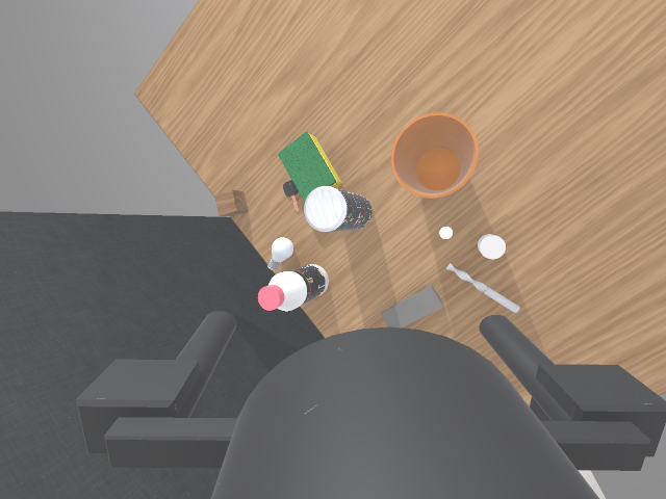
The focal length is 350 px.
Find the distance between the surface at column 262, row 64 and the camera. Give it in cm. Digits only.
56.4
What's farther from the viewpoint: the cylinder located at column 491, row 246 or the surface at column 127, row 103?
surface at column 127, row 103
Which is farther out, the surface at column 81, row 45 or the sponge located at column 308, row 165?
surface at column 81, row 45
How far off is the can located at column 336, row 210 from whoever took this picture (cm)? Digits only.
39.9
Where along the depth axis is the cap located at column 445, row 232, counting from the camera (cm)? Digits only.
46.2
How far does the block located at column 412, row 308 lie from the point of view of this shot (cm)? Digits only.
49.6
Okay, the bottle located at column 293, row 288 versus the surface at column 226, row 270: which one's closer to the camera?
bottle located at column 293, row 288
